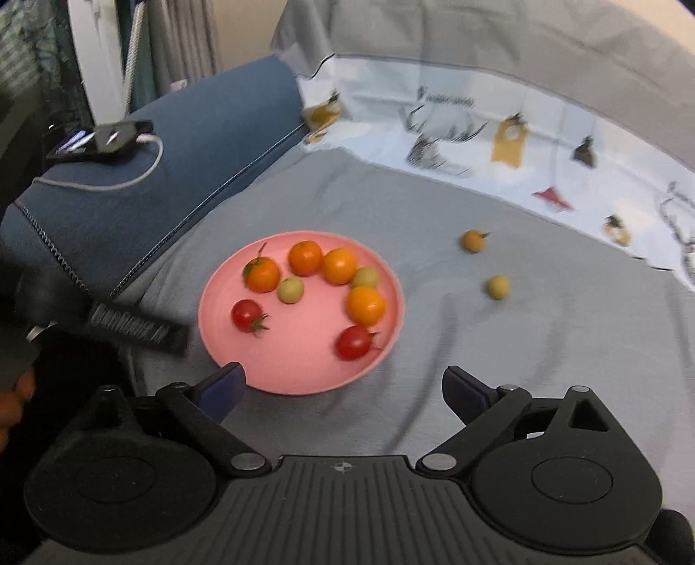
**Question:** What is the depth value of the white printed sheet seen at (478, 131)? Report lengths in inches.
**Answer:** About 21.1 inches

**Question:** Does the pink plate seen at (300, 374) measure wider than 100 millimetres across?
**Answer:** Yes

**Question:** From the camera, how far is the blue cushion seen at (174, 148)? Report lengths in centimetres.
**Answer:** About 33.1 centimetres

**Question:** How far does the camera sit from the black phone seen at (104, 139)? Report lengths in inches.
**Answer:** About 10.7 inches

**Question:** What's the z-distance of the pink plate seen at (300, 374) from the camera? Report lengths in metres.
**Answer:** About 0.282 metres

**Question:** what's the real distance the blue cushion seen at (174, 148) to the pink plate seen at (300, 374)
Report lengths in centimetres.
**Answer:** About 30.5 centimetres

